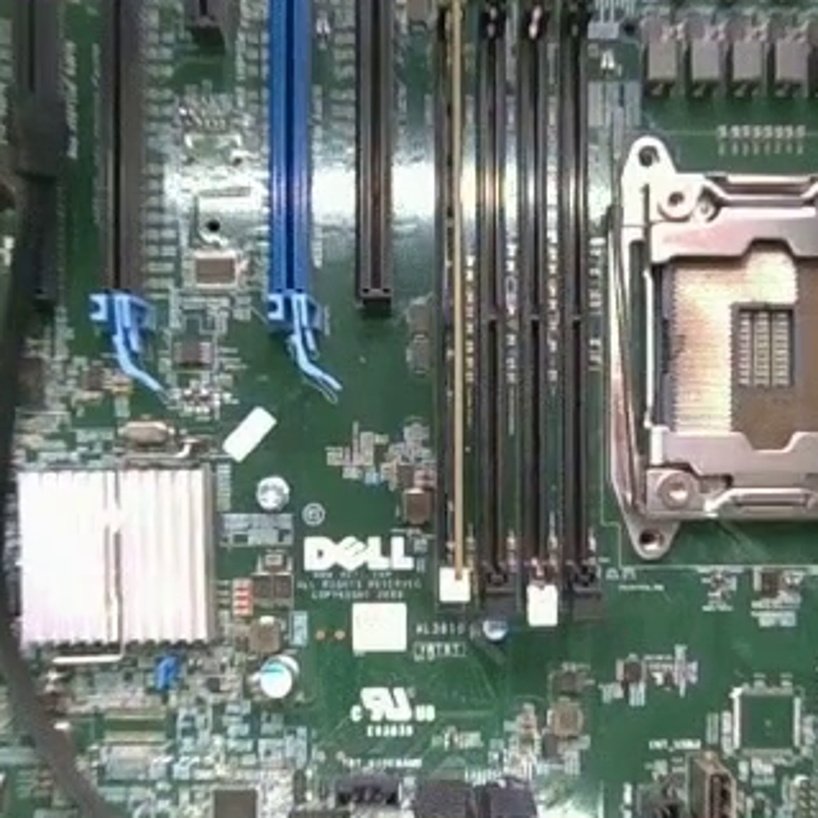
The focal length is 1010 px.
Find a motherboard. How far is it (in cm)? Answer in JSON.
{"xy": [568, 338], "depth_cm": 24.3}
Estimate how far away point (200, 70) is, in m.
0.25
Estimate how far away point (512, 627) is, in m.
0.24
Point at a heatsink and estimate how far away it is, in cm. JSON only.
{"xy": [113, 543], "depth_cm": 23.9}
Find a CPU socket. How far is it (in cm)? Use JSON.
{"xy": [763, 354], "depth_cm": 24.8}
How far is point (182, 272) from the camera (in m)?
0.25
